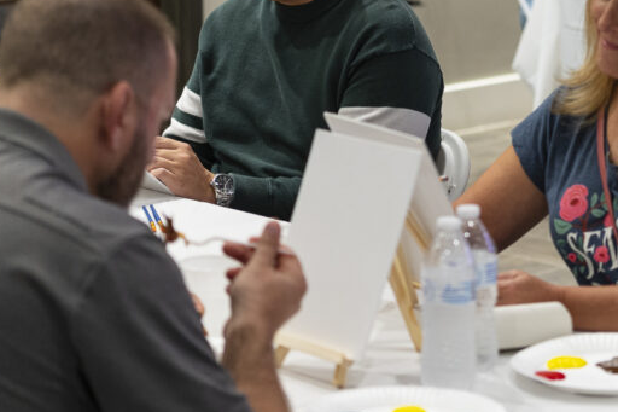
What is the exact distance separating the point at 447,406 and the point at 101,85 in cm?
54

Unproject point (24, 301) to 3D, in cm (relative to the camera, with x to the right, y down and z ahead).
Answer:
(-26, 9, 147)

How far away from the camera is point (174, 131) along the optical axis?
3.12 m

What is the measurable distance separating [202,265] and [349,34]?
684 millimetres

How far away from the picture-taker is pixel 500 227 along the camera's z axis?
243cm

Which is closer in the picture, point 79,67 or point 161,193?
point 79,67

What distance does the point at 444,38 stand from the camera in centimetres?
636

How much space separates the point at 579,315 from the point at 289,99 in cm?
102

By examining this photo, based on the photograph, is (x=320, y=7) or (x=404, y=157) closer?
(x=404, y=157)

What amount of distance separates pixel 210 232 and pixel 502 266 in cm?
192

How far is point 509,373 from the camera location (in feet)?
6.21

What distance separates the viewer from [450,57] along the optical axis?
641 cm

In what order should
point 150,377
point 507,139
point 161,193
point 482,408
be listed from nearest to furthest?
point 150,377 → point 482,408 → point 161,193 → point 507,139

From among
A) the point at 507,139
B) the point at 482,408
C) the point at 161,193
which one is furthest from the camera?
the point at 507,139

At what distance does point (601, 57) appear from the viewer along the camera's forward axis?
7.28 feet

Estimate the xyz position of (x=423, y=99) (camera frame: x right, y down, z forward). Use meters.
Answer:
(0.20, -0.19, 2.83)

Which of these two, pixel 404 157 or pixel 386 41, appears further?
pixel 386 41

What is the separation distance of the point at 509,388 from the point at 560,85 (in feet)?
2.33

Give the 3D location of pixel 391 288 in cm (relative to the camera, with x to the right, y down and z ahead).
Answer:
(10, 10, 201)

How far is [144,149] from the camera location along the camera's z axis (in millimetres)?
1578

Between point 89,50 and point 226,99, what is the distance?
146cm

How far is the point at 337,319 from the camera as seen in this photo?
1871 millimetres

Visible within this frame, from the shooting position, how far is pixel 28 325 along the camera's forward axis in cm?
147
